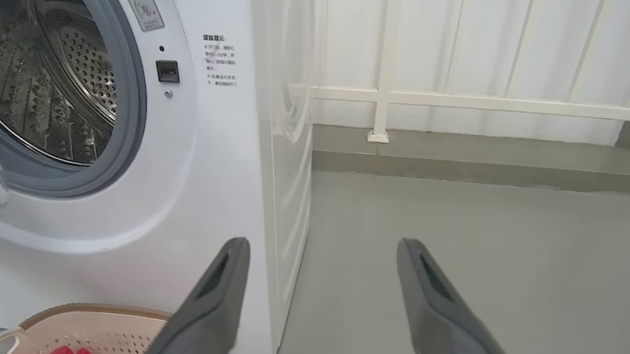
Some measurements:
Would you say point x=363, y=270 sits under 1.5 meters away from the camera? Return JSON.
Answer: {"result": true}
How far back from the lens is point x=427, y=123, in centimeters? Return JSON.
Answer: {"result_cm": 146.2}
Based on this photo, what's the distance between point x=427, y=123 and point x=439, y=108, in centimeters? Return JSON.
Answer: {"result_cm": 6.9}
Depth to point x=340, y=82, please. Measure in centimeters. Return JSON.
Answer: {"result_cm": 139.5}
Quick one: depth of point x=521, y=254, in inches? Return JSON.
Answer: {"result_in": 35.6}
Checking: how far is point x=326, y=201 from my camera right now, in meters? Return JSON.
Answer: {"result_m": 1.134}
